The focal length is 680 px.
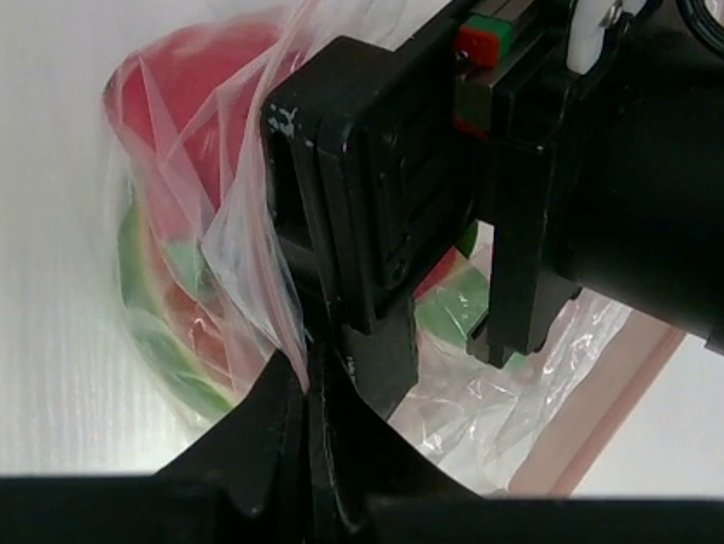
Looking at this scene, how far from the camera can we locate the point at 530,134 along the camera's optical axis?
12.0cm

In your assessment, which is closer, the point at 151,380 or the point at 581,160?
the point at 581,160

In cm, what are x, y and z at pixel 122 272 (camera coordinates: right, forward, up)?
(-9.8, 26.9, 0.0)

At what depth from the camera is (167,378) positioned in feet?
0.89

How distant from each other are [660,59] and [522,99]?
3.8cm

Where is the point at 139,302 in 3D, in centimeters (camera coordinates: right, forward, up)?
(-9.0, 26.7, -1.2)

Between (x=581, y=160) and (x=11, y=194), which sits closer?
(x=581, y=160)

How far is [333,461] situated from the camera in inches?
3.30

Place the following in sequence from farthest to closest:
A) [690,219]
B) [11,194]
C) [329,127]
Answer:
[11,194] → [690,219] → [329,127]

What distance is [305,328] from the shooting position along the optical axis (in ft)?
0.45

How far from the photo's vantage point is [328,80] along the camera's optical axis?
0.358ft

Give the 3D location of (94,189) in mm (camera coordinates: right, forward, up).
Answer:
(-109, 266, 33)

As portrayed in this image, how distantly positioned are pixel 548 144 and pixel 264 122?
4.9 cm

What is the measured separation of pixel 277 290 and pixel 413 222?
0.03 meters

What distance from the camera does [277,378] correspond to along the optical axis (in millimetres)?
119

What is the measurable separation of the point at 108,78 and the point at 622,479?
12.64 inches

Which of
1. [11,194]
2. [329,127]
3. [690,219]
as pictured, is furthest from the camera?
[11,194]

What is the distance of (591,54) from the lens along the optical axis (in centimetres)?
12.0

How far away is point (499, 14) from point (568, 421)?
10.95 inches

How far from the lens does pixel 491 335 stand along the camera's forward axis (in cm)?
16.8

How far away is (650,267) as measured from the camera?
0.452 ft

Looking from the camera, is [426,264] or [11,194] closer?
[426,264]
